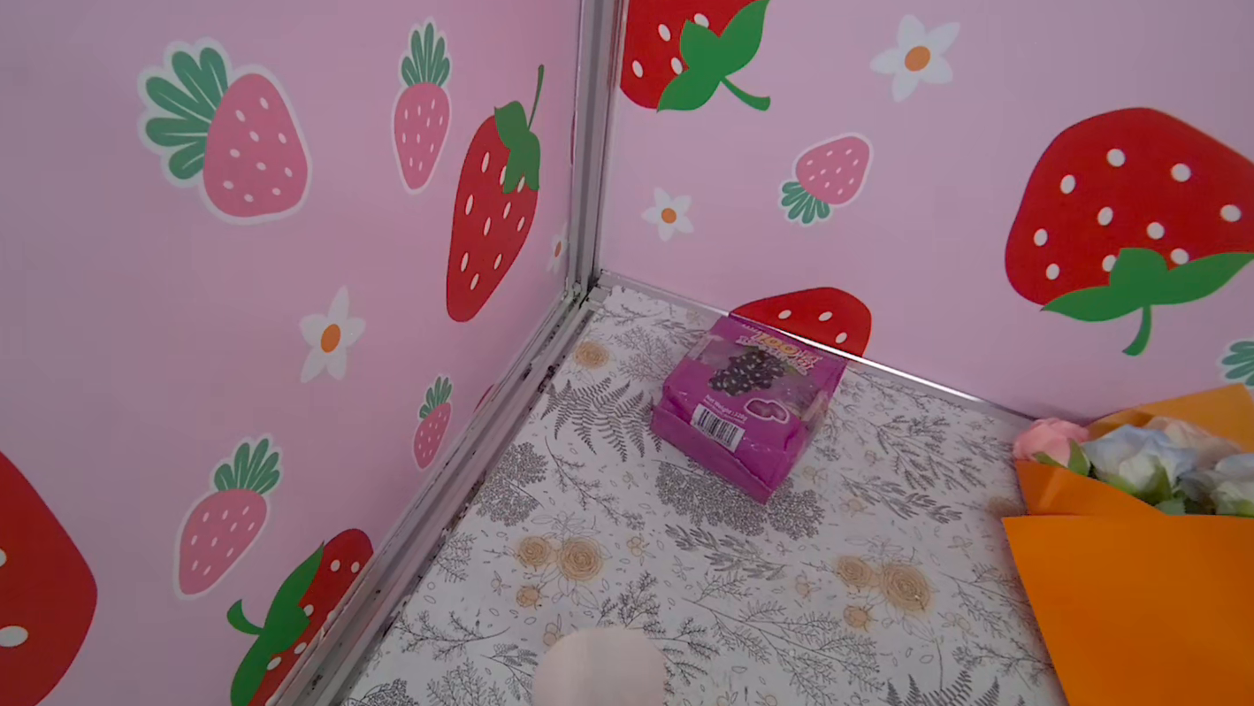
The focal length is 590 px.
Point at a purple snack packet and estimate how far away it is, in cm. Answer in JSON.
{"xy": [737, 410], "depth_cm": 54.0}
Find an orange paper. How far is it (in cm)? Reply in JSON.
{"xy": [1227, 635], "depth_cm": 45.1}
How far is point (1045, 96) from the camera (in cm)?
48.0
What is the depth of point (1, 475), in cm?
24.4
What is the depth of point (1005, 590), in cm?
50.8
